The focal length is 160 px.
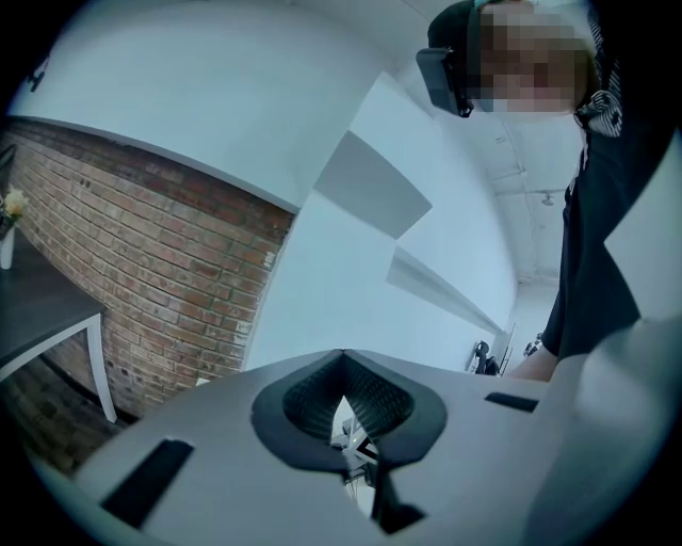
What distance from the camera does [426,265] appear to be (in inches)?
29.20

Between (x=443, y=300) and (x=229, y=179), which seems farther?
(x=443, y=300)

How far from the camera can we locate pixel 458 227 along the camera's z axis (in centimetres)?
89.9

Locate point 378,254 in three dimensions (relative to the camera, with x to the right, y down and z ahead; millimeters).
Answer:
(146, -72, 586)

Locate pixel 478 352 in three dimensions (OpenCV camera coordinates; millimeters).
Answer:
(1890, 1069, 1654)

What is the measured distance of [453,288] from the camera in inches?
36.66

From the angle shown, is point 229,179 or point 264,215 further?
point 264,215

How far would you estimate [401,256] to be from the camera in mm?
744

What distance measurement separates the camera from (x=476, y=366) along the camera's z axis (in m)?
1.565

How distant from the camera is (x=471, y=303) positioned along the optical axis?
1.131m

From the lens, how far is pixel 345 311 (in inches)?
21.78

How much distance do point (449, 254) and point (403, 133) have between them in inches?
27.80

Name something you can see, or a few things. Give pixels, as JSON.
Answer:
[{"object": "brick wall", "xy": [140, 267]}]

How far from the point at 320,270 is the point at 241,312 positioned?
1.229ft

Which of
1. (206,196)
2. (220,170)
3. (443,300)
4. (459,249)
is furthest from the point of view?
(443,300)

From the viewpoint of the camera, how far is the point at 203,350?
0.508 m

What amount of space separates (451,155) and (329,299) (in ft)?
4.247

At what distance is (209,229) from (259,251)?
8.12 inches
